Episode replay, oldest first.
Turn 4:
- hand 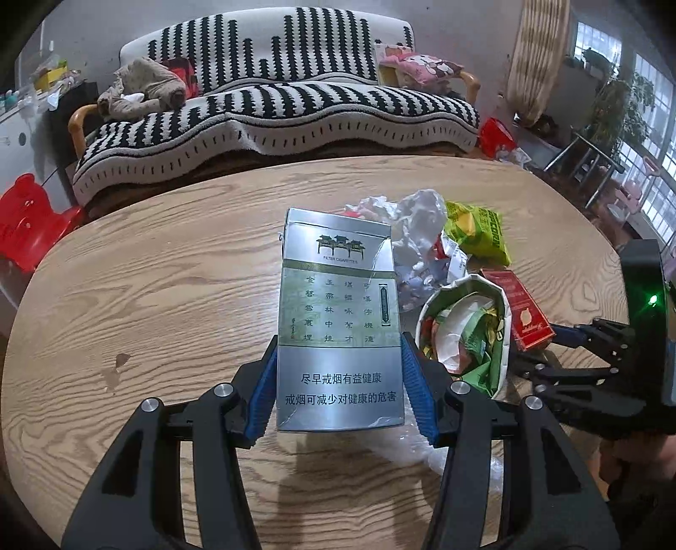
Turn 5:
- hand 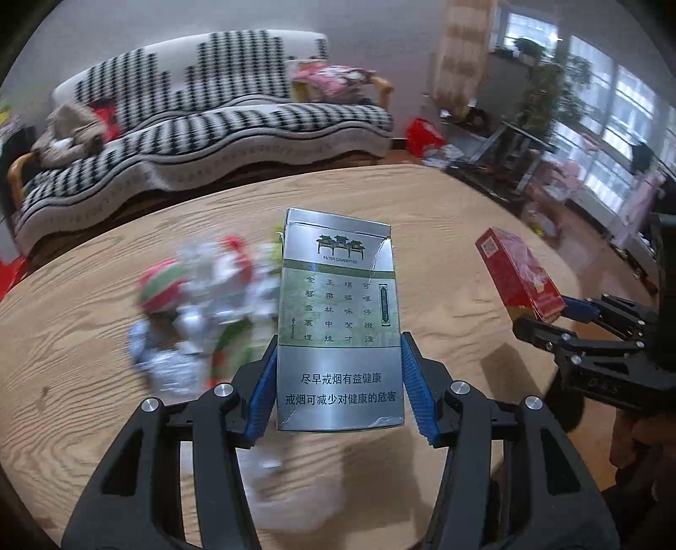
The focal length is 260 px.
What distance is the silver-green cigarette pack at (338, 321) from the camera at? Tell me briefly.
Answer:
Close to 10.6 cm.
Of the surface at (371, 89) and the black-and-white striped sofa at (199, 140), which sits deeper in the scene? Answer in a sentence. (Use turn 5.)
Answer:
It's the surface at (371, 89).
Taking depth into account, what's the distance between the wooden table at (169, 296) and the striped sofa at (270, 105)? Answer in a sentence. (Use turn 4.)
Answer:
It's about 70.5 cm.
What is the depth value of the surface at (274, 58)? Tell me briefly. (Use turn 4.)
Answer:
Somewhere near 88.1 cm.
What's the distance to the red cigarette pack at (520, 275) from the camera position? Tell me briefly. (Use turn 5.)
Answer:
About 16.4 cm.
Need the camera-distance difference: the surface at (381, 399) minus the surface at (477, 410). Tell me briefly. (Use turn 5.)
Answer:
3.6 cm behind.
